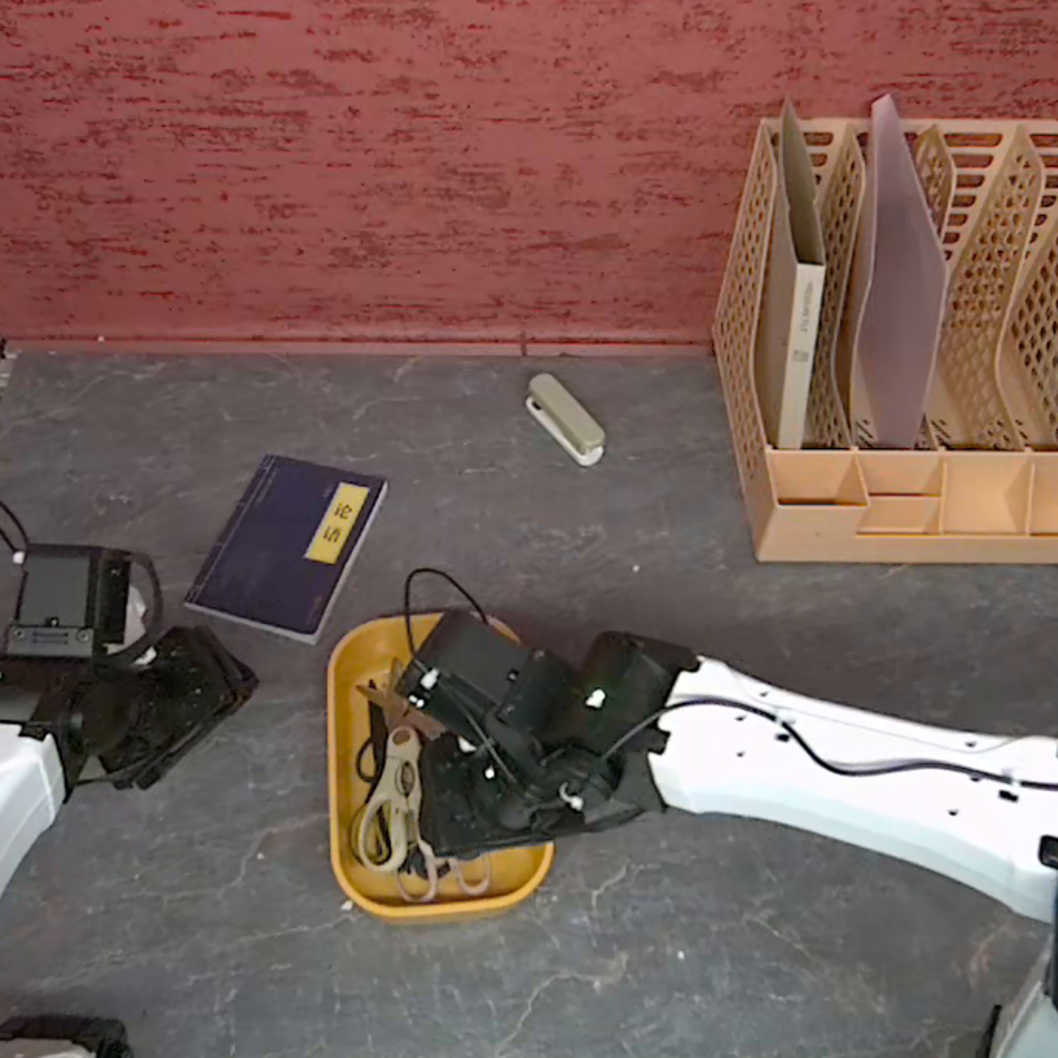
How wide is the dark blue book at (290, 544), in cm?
13.2
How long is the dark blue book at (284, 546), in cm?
18.5
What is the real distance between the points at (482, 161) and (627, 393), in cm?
29.5
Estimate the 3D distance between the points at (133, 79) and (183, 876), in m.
0.689
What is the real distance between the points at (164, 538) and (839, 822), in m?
0.733
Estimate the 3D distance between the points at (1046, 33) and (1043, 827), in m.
0.791
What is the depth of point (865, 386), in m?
1.214
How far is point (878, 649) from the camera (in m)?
1.013
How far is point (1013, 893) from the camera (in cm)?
46.5
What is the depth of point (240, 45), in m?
0.988
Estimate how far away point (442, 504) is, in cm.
110.5
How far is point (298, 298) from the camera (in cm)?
121.7
